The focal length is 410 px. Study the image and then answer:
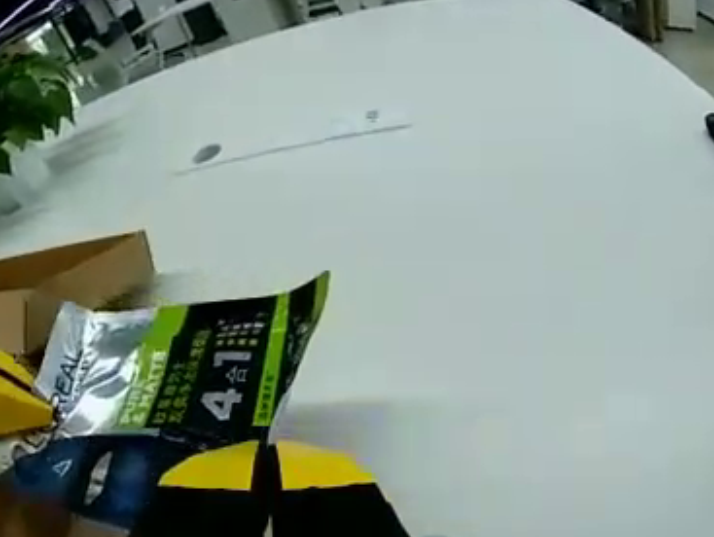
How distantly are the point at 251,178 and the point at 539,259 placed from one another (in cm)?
29.2

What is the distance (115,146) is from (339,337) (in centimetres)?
59.5

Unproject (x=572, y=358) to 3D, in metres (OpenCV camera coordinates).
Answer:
(0.129, 0.051, 0.214)

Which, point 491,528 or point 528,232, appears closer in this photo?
point 491,528

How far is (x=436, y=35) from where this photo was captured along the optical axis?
60.2 cm

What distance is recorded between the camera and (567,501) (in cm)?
16.2

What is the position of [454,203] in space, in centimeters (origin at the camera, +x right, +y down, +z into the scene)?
(7.9, -5.1, 32.1)

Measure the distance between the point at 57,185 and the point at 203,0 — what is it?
2.87 metres

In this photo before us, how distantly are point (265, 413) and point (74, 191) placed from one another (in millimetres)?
592

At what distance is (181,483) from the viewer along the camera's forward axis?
2.98 inches

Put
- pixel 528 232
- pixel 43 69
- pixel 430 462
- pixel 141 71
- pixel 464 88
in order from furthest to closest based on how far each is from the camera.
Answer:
pixel 141 71 > pixel 43 69 > pixel 464 88 > pixel 528 232 > pixel 430 462

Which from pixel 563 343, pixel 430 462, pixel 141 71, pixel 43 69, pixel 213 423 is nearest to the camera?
pixel 213 423

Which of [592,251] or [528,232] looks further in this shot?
[528,232]

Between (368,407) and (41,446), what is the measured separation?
0.563 ft

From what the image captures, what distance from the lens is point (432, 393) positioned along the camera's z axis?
0.724 ft

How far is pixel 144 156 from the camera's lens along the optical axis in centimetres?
53.5

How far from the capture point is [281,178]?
0.40 metres

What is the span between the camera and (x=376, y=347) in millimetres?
248

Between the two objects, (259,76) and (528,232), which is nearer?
(528,232)

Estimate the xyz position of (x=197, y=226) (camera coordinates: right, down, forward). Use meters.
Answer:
(-0.154, -0.041, 0.376)

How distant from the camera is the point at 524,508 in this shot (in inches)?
6.54

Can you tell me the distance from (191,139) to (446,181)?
1.240ft

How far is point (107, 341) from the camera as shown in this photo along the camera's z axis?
18.0cm
